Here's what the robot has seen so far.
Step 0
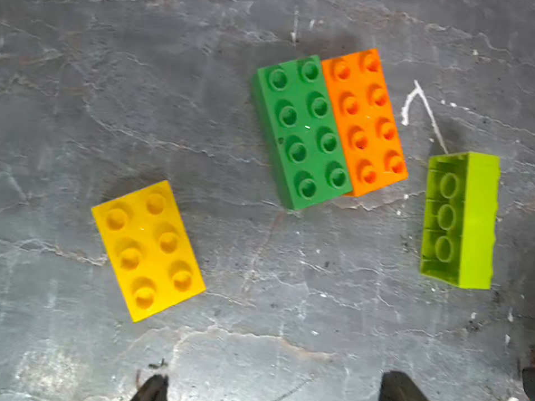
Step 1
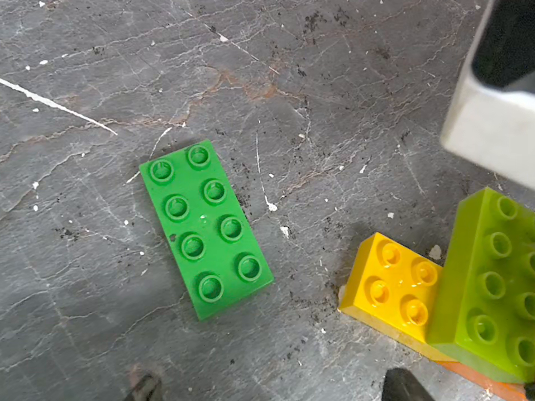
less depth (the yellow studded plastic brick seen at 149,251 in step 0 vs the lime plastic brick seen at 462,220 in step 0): the yellow studded plastic brick
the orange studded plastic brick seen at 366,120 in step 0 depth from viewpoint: 18.5 cm
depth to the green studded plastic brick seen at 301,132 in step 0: 17.6 cm
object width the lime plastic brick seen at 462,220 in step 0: 3.6 cm
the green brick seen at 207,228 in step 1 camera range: 15.0 cm
